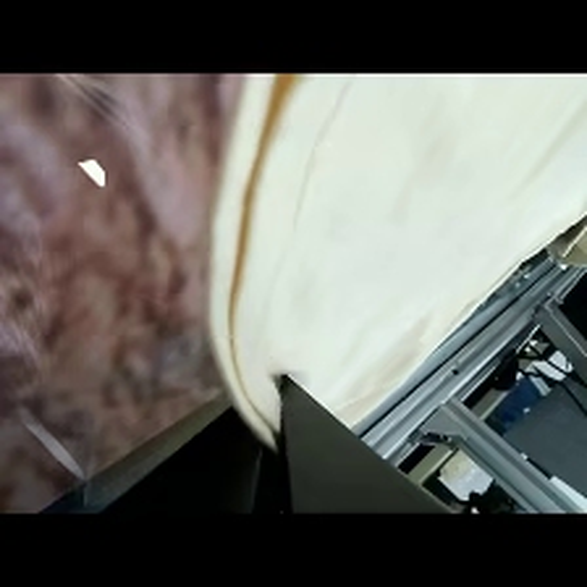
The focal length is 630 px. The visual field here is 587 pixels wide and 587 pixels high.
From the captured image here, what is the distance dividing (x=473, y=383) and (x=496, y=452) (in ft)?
0.786

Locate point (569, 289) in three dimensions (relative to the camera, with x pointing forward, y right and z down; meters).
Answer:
(0.688, 0.324, -0.015)

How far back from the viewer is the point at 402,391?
467 millimetres

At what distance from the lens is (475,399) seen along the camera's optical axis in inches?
30.40

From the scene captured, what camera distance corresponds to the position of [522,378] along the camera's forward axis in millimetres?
768

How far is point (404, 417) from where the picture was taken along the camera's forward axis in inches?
17.88

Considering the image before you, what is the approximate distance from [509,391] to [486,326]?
0.269 metres

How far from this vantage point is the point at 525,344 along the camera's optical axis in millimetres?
732

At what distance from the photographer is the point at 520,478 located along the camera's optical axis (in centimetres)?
45.2

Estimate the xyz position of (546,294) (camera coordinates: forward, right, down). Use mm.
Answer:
(591, 256, -8)

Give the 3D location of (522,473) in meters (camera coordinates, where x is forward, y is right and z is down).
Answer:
(0.454, 0.180, 0.123)

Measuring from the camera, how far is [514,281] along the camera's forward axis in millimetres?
558

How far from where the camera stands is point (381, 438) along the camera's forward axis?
0.439m

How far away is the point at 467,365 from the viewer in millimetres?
511
